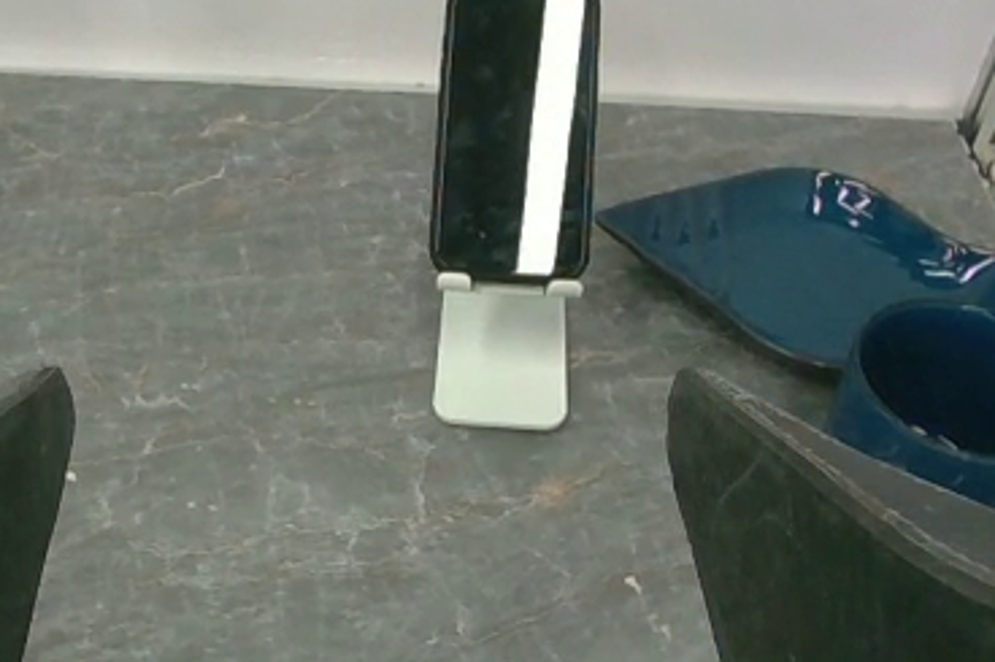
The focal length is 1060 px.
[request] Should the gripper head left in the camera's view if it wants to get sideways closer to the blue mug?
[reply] no
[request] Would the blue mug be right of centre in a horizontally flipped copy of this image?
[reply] no
